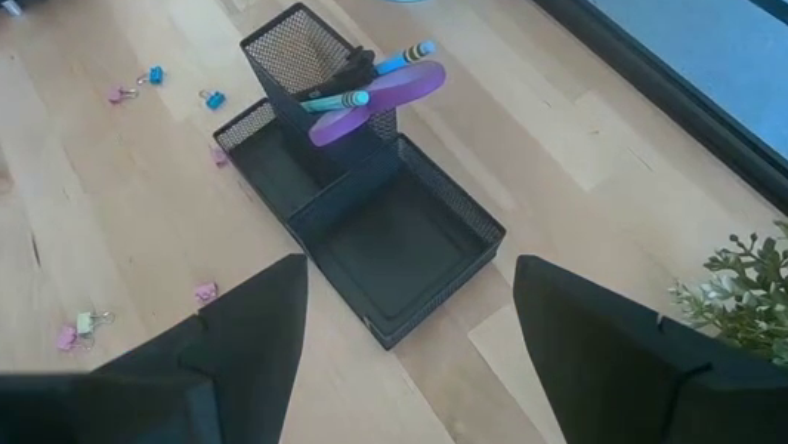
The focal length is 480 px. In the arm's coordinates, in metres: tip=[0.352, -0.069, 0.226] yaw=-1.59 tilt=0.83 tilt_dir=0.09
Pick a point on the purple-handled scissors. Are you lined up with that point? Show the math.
Purple-handled scissors: pixel (374, 92)
Where the gripper would land if it went straight down: (428, 388)
Offset right in the image ≈ -0.021 m
Offset up in the image ≈ 0.135 m
Image right, in the arm's axes = (cos(yaw), sin(yaw)) = (cos(-1.59), sin(-1.59)) = (-0.019, -1.000)
Image up, in the arm's axes = (-sin(yaw), cos(yaw)) = (1.000, -0.019)
Move = offset right × image right + offset up × image up = -0.021 × (-0.019, -1.000) + 0.135 × (1.000, -0.019) = (0.135, 0.018) m
New position = tip + move = (0.352, -0.069) + (0.135, 0.018) = (0.487, -0.051) m
Length of the move = √(0.135² + 0.018²) = 0.136 m
Lined up (within 0.02 m)? 0.136 ≥ 0.02, so no
